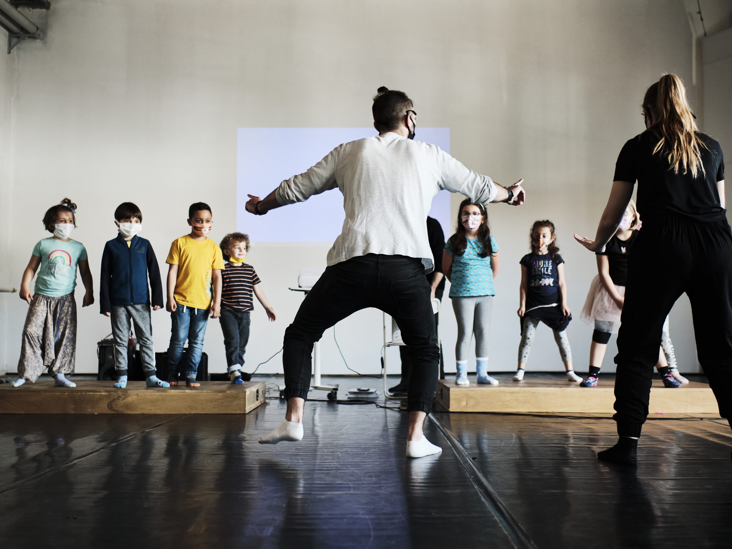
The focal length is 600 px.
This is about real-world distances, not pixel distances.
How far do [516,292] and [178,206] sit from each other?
3824 mm

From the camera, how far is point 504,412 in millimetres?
3288

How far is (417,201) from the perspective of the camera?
6.73 feet

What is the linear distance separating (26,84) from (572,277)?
6424mm

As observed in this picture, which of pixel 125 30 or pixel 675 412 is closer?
pixel 675 412

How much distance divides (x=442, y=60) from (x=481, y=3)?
794mm

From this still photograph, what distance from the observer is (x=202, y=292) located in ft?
12.4

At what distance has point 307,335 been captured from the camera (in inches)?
82.0

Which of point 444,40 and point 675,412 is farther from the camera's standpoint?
point 444,40

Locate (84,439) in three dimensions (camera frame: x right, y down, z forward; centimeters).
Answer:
(-112, 66, 235)

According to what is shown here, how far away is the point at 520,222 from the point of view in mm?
6617

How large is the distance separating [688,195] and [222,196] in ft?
17.4

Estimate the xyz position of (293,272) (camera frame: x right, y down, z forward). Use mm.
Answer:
(-790, -24, 6469)

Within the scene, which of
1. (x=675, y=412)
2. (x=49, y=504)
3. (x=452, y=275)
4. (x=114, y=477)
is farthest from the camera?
(x=452, y=275)

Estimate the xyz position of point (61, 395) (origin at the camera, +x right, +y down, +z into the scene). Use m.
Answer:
(-1.66, 0.66, 3.24)

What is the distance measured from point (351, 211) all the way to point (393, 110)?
0.42 metres

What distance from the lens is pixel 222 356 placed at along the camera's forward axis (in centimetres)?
640

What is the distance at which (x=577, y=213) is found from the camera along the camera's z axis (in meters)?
6.62

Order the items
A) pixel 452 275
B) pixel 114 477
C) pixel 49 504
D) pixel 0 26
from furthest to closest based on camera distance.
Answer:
pixel 0 26, pixel 452 275, pixel 114 477, pixel 49 504

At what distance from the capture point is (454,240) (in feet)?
12.9

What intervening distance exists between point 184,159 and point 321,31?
2.09 meters

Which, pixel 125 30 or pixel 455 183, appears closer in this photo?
pixel 455 183

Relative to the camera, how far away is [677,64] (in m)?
6.68
